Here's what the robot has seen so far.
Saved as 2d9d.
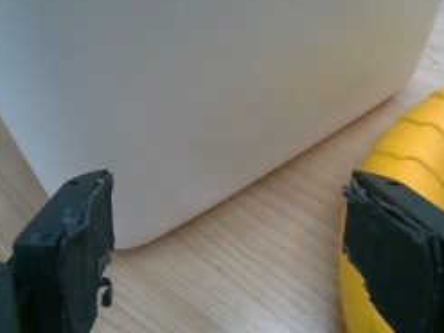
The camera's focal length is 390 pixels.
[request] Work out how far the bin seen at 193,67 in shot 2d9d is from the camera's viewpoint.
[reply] approx. 142 millimetres
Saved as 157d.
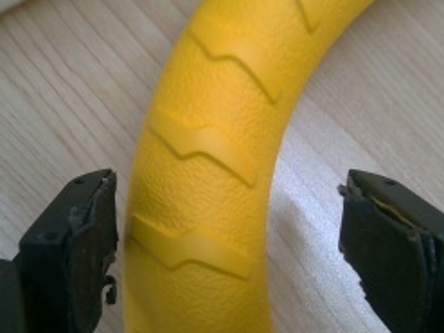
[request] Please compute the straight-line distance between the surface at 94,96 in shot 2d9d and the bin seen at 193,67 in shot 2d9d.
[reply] approx. 38 millimetres
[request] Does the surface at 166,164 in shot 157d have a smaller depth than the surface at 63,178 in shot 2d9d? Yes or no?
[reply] yes
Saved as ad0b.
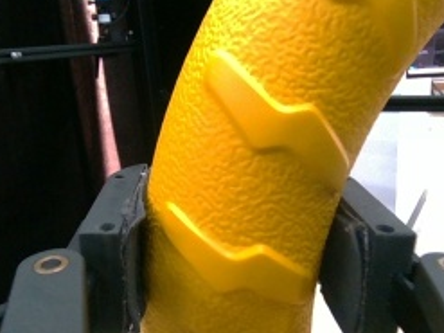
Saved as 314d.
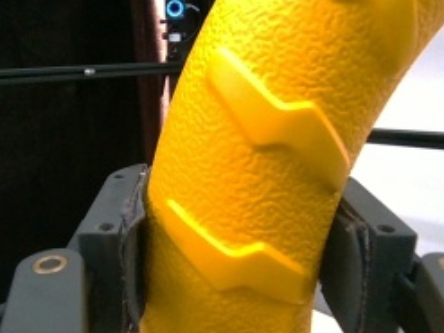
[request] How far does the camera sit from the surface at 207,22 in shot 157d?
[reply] approx. 103 millimetres
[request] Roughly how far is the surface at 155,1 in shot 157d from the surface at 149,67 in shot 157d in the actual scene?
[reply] approx. 26 millimetres
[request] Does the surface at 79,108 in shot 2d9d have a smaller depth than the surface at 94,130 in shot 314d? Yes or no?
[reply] yes
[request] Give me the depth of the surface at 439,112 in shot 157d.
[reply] approx. 143 millimetres
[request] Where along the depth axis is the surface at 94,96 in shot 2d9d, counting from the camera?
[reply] approx. 125 millimetres
